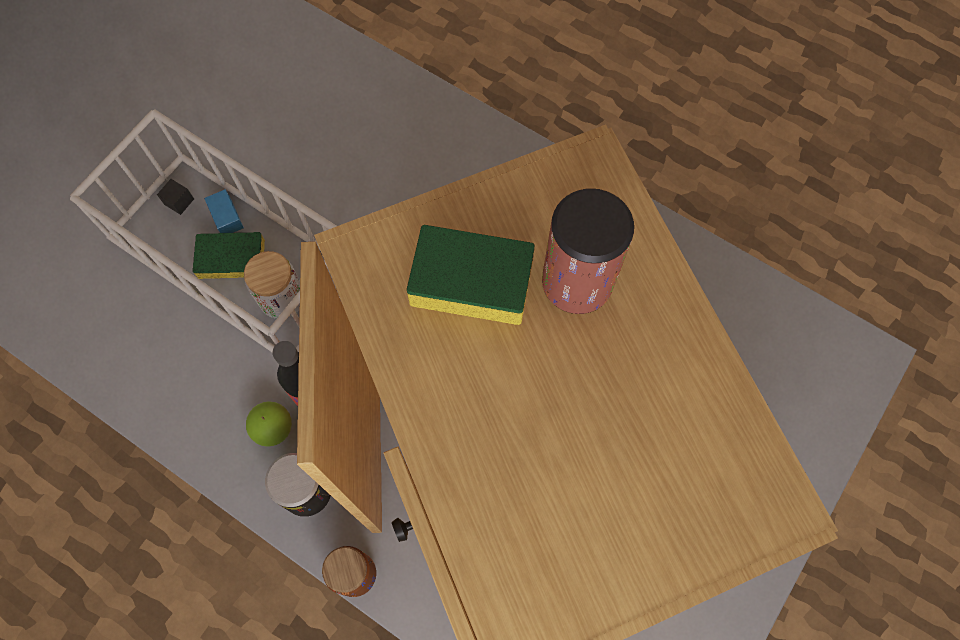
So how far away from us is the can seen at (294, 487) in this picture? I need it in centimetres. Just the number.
115.3
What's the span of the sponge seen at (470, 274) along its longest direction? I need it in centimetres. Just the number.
10.5
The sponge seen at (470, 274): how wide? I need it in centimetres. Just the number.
7.4
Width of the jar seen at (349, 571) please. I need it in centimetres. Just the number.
7.1
